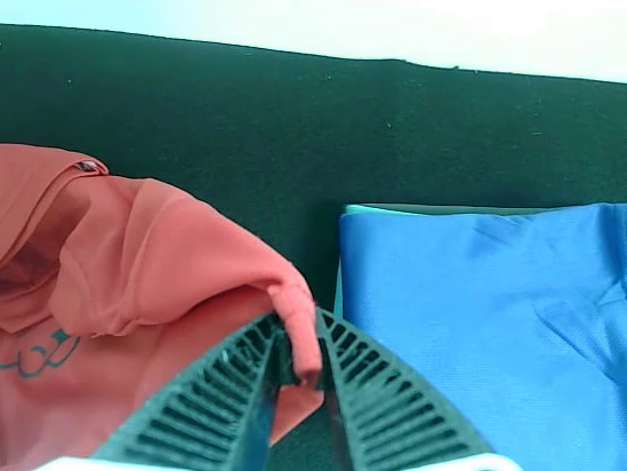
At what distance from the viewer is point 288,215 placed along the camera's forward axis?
33.9 cm

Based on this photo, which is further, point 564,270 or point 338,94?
point 338,94

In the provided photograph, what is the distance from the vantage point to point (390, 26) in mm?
388

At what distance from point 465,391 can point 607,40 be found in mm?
304

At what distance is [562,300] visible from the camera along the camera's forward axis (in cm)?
27.3

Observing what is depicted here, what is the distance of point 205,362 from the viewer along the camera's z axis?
10.7cm

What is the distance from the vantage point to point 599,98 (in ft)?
1.28

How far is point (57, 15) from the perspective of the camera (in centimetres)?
37.2

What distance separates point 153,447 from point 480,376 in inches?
7.95

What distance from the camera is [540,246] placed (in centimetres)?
28.2

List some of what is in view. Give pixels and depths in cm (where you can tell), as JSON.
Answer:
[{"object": "red shirt", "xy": [111, 257]}, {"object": "folded blue shirt", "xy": [498, 314], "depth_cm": 26.7}]

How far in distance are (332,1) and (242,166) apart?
0.467ft

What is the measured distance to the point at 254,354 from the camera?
11.4 centimetres

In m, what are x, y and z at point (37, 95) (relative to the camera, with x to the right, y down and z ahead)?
(-0.186, -0.094, 0.359)

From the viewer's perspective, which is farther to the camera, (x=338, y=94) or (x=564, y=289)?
(x=338, y=94)

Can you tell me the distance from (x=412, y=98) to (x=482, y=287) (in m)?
0.17

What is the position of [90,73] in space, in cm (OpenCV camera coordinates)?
(-15.4, -11.2, 36.9)
